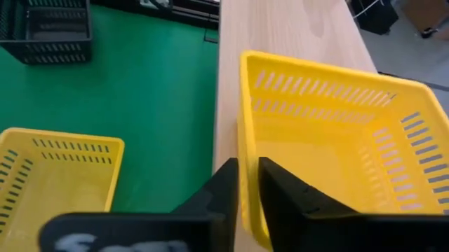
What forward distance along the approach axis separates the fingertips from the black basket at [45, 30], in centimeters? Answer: Roughly 29 centimeters ahead of the tips.
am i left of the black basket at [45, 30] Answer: No.
